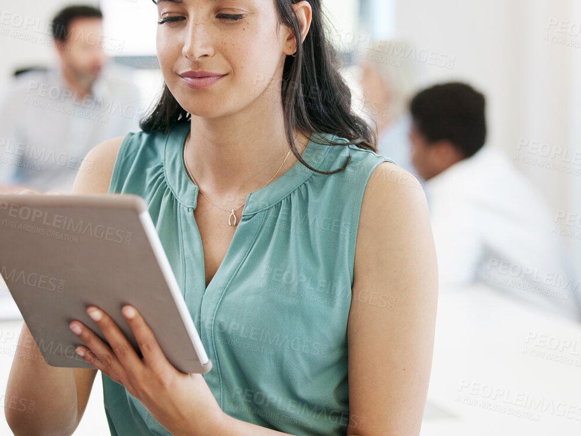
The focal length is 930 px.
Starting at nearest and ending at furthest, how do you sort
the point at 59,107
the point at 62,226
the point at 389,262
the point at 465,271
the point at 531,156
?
the point at 62,226 < the point at 389,262 < the point at 465,271 < the point at 59,107 < the point at 531,156

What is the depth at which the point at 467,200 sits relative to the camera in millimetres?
3039

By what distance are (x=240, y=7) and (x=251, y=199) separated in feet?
0.89

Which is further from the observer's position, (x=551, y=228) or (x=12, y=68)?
(x=12, y=68)

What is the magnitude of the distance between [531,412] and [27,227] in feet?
3.95

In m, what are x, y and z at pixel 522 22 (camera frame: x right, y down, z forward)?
(1.34, -1.12, 5.38)

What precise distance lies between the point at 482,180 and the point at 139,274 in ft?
7.43

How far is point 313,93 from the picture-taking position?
143cm

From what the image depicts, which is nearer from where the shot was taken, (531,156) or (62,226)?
(62,226)

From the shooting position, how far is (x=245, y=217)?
52.9 inches

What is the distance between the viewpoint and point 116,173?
1464 millimetres

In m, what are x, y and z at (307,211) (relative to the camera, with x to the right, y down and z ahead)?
(0.02, -0.01, 1.32)

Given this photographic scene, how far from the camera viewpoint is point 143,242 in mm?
960

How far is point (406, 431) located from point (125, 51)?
446 centimetres

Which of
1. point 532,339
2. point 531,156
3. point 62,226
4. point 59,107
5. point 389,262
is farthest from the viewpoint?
point 531,156

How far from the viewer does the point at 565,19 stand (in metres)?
5.03

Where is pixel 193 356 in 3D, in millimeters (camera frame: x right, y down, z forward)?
(-108, 156, 1047)

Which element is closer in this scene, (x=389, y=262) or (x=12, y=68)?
(x=389, y=262)

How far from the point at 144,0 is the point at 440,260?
2.98 m

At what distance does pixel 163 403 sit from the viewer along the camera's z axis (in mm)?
1082

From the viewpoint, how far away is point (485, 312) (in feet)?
8.61

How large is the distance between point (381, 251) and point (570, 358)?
112cm

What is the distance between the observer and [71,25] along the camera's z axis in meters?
4.25
